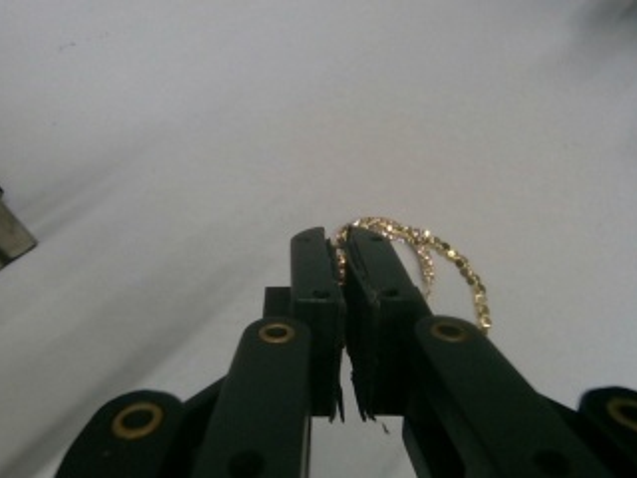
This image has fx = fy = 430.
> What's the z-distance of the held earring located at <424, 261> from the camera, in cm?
~18.7cm
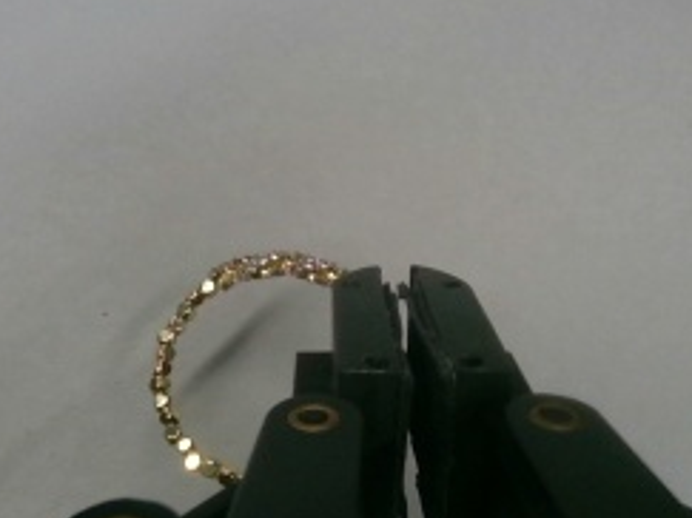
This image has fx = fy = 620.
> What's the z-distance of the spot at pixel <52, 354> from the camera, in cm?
~12.5cm
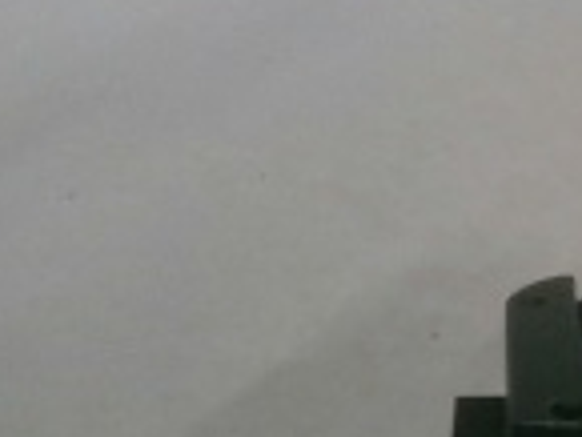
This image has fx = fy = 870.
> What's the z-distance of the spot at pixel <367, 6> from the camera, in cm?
~16.5cm
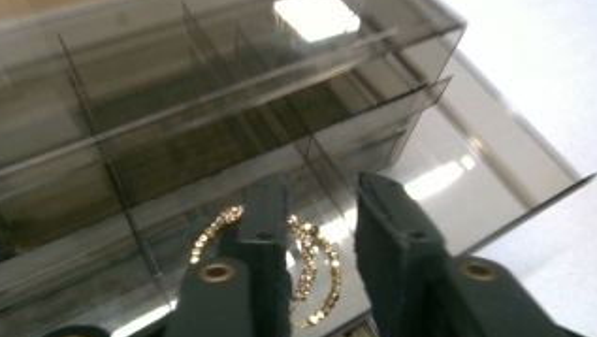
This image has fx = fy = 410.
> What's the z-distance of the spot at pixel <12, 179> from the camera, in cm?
~12.6cm
